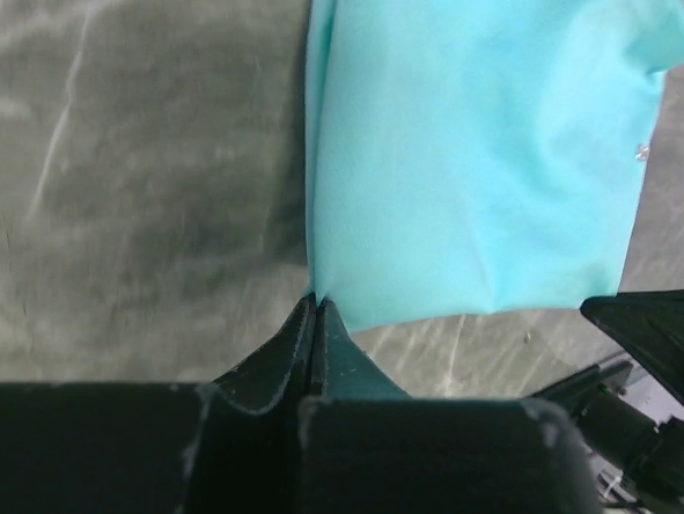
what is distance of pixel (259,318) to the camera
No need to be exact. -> Depth: 19 cm.
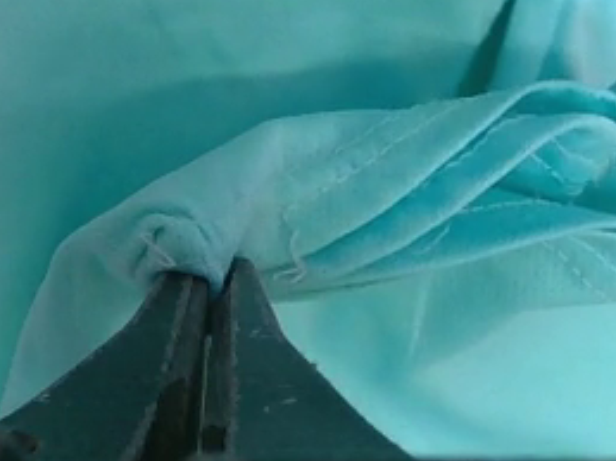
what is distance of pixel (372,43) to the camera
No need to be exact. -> Depth: 21 cm.
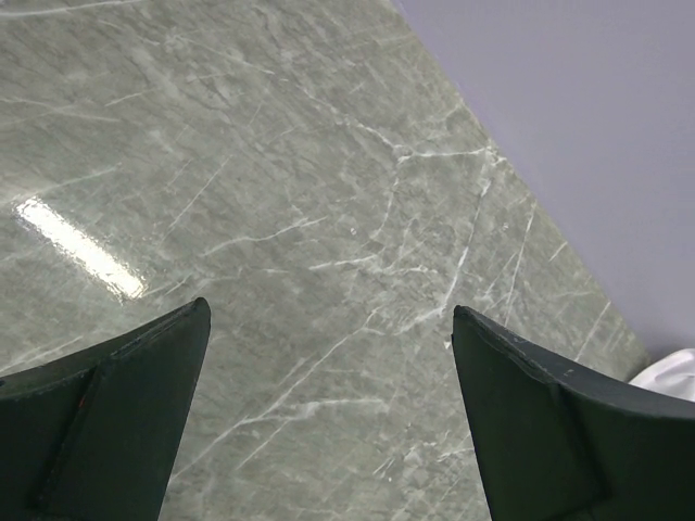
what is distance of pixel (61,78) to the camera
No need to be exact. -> Depth: 32 cm.
